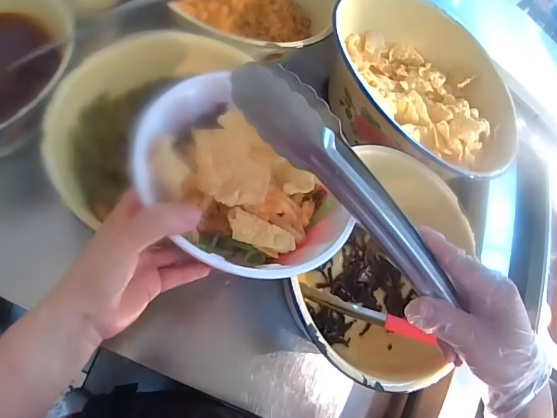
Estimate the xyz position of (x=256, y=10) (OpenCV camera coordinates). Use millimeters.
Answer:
(-12, -270, 535)

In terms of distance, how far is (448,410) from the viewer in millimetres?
604

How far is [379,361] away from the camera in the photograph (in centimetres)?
47.0

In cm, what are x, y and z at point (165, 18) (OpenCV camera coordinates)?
(-11.1, -22.0, 43.4)

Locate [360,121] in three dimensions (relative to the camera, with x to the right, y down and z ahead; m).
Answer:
(0.105, -0.108, 0.509)

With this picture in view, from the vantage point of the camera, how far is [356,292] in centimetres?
49.9

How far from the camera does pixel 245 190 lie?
11.21 inches

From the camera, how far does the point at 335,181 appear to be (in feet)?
0.859

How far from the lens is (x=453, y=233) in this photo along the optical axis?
1.542ft

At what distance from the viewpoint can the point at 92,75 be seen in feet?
1.279

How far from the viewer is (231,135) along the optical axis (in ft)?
0.916

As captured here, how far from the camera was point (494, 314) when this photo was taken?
10.03 inches
